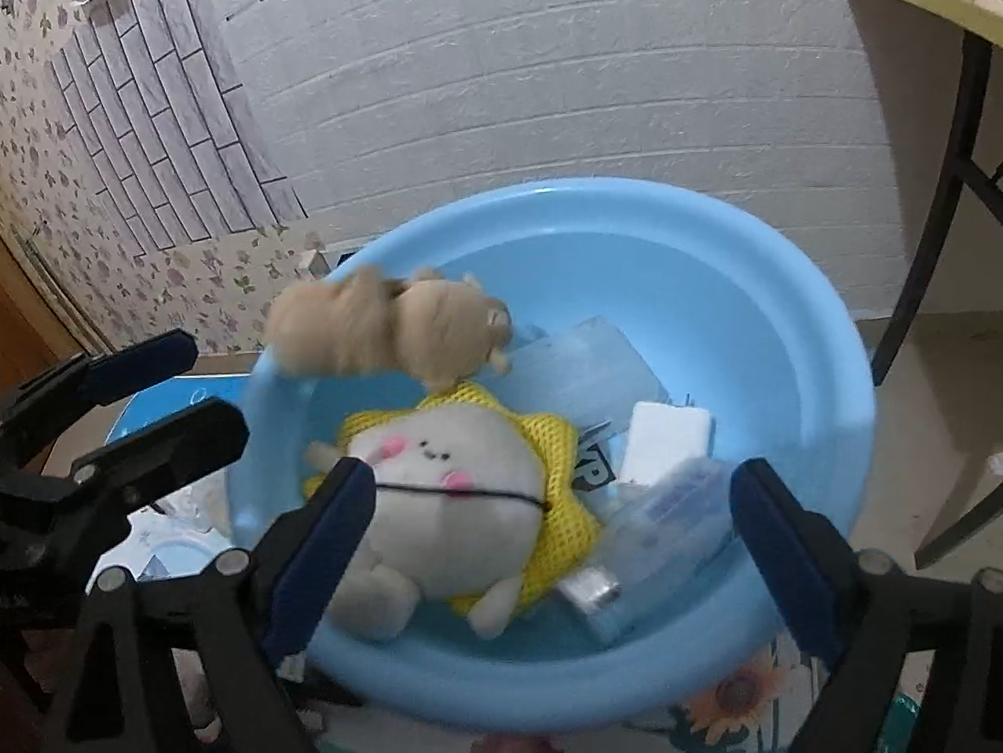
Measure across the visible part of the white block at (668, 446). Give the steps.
Physical span ≈ 3.8 cm
Edge pixels: (627, 441), (709, 451)
Span in the image = √((709 - 627)² + (451 - 441)²) = 83 px
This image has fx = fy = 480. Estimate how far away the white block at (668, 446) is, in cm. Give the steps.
Depth = focal length · physical span / span in the image = 480 · 3.8 / 83 = 22.0 cm
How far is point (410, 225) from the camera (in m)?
0.259
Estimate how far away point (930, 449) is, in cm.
68.3
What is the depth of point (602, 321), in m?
0.266
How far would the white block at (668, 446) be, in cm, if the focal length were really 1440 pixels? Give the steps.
Depth = focal length · physical span / span in the image = 1440 · 3.8 / 83 = 65.9 cm
